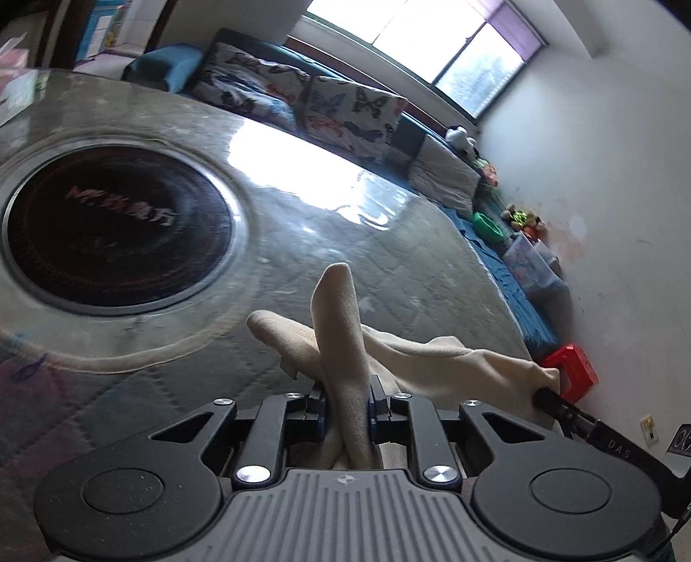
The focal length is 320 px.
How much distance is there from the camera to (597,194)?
1617mm

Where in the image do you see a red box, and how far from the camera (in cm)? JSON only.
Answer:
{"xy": [572, 371], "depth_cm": 135.3}

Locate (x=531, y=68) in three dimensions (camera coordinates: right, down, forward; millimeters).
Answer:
(1822, -2327, 2112)

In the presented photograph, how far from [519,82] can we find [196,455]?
3570mm

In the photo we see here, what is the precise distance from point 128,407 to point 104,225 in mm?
153

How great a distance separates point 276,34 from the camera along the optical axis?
1.390 metres

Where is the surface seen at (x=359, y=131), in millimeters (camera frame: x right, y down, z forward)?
(77, -1055, 1754)

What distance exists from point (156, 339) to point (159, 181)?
7.22 inches

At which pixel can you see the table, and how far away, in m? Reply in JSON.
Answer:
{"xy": [388, 268], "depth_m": 0.388}

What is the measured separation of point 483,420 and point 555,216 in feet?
8.079

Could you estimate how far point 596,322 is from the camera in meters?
1.553

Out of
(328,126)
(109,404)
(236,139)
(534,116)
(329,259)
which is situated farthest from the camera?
(534,116)

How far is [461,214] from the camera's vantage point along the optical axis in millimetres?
2107

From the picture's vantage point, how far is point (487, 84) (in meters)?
2.384

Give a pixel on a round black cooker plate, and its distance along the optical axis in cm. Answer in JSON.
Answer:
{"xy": [116, 225], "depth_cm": 20.5}

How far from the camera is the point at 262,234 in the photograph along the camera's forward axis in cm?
29.5

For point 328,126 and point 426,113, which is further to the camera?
point 426,113

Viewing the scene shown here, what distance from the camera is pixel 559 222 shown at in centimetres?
188.5

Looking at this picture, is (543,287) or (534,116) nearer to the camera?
(543,287)

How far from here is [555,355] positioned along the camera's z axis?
1452 mm
